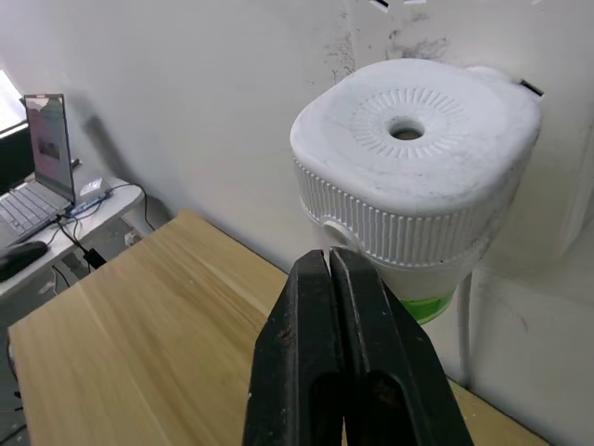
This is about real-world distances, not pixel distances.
The direct distance between pixel (432, 152) and pixel (106, 176) works out to nine hundred fifty millimetres.
The laptop located at (37, 186) and pixel (226, 348) sit about eight hundred thirty-two millimetres from each other.
Between pixel (368, 222) and pixel (85, 293), the distance is five hundred thirty-three millimetres.
